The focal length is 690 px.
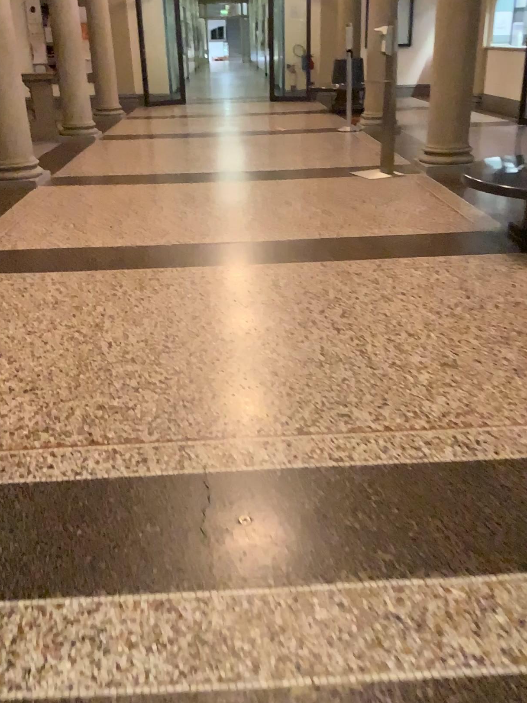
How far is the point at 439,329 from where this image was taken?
10.3ft

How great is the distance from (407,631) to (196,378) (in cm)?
143

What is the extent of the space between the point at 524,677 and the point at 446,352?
162 cm

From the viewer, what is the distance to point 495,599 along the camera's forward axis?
66.2 inches

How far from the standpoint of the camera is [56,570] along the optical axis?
1.81 metres

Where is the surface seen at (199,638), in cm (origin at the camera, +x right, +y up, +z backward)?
(-15, -65, -159)

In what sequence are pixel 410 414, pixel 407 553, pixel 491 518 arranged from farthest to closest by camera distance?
pixel 410 414, pixel 491 518, pixel 407 553

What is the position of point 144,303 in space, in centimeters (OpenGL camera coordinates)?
(-62, 25, -356)

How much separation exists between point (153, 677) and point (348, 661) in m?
0.42

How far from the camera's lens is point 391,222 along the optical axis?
15.9 feet

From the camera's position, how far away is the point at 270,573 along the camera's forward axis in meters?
1.78

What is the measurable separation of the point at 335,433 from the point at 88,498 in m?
0.84

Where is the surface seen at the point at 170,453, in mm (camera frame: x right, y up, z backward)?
(-309, -337, -2290)

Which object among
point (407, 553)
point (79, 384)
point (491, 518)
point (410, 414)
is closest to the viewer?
point (407, 553)

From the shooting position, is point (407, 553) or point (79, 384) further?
point (79, 384)

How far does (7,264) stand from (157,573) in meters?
2.98

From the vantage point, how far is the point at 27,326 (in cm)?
333

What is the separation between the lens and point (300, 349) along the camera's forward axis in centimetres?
299

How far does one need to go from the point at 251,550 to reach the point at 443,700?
0.61 metres

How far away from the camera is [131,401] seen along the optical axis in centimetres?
262

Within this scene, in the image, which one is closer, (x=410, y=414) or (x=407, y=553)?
(x=407, y=553)

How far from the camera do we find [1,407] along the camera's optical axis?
8.50 feet
